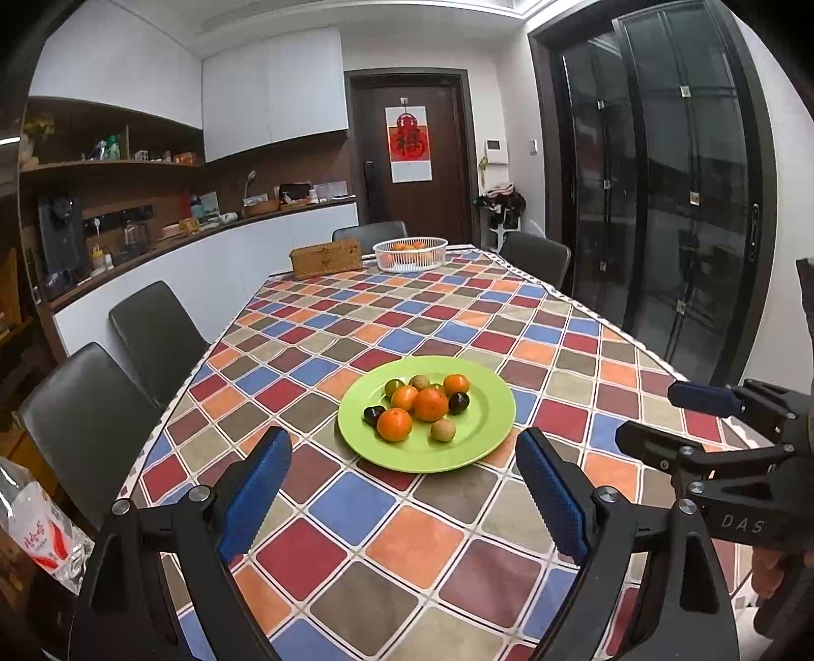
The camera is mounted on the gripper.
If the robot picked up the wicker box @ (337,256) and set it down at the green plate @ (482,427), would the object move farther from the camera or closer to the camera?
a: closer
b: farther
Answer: a
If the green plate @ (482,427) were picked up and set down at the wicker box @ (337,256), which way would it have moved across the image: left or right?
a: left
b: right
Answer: a
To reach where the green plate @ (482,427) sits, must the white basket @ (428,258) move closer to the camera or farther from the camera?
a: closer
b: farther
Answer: a
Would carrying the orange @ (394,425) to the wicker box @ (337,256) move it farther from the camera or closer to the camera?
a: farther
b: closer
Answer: a
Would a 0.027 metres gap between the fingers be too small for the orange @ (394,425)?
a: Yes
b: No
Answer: a
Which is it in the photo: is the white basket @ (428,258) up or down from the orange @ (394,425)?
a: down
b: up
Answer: b
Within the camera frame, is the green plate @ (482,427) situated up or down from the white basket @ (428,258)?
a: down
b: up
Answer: a
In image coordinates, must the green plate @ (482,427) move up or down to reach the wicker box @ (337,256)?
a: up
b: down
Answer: a
